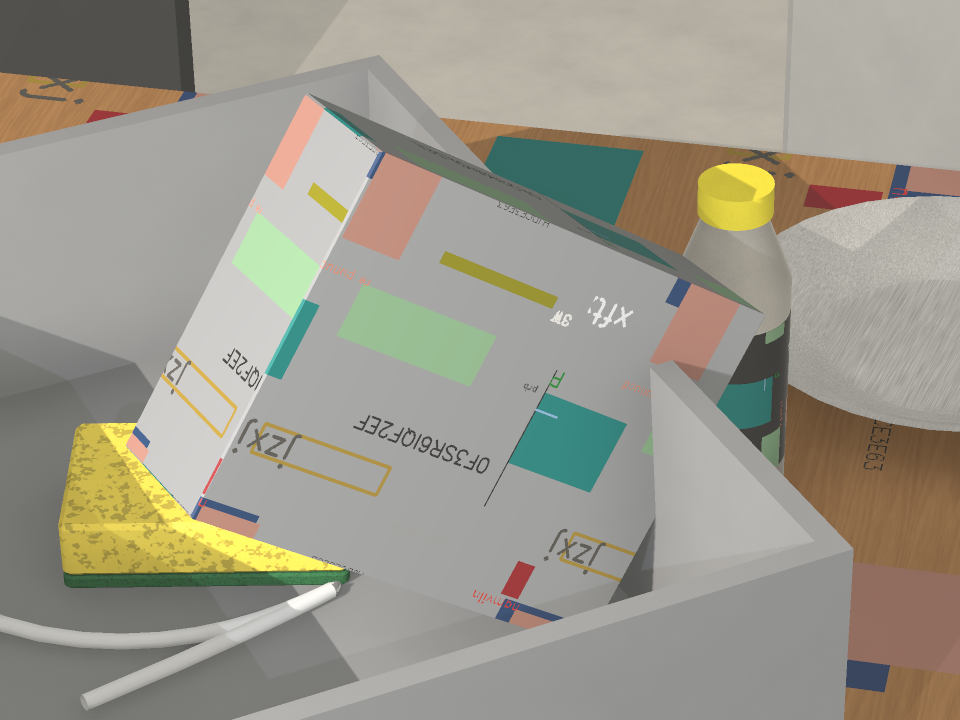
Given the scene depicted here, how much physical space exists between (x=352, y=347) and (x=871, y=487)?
0.296 metres

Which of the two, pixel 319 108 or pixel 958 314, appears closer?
pixel 319 108

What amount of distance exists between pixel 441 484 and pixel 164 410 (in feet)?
0.339

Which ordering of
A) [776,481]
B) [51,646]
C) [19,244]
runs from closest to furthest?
1. [776,481]
2. [51,646]
3. [19,244]

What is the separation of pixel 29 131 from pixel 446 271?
514 mm

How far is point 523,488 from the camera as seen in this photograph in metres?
1.205

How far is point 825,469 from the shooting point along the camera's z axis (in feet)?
4.465

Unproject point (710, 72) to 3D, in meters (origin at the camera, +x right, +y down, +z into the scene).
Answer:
(0.213, -0.266, 3.029)

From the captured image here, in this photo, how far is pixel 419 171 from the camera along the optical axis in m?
1.128

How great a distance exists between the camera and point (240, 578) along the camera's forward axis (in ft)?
4.240

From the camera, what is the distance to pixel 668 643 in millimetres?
1098

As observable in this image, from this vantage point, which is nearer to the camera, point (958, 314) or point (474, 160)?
point (474, 160)

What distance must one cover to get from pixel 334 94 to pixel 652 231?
0.192 meters

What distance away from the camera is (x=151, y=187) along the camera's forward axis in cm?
139.0

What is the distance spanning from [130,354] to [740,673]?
1.332 ft

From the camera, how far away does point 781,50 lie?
3.063 metres

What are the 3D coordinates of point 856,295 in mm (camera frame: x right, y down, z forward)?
(168, -29, 1465)

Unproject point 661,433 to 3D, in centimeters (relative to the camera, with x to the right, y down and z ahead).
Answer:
(6.7, 2.7, 121.6)

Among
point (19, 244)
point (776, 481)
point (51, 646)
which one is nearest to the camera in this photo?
point (776, 481)

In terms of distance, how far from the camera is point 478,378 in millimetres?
1175

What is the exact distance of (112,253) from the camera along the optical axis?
4.586 ft

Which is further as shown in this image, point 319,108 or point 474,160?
point 474,160
